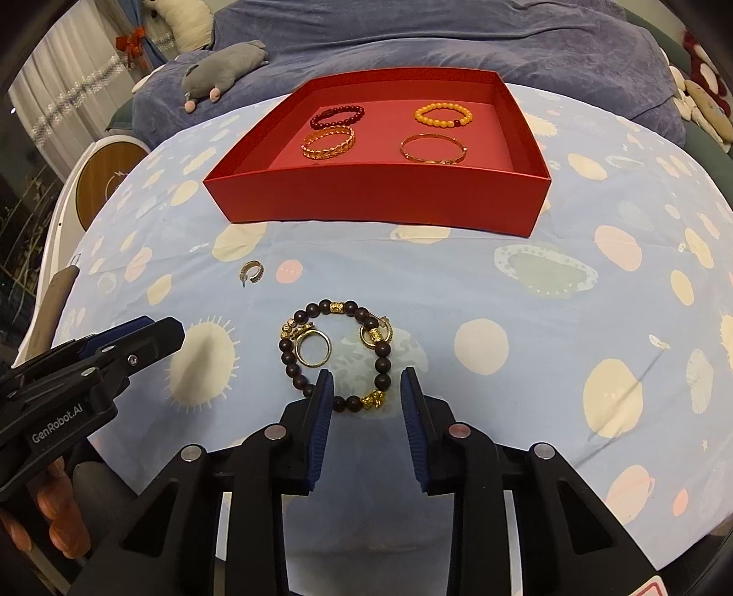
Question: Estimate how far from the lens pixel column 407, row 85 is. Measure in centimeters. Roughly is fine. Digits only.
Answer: 27

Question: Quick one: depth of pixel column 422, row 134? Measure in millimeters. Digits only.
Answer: 235

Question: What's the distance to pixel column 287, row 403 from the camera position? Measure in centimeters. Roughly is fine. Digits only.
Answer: 14

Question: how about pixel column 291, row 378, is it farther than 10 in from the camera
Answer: No

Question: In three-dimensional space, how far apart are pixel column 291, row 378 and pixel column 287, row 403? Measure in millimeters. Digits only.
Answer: 14

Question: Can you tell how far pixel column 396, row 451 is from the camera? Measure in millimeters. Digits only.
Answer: 122

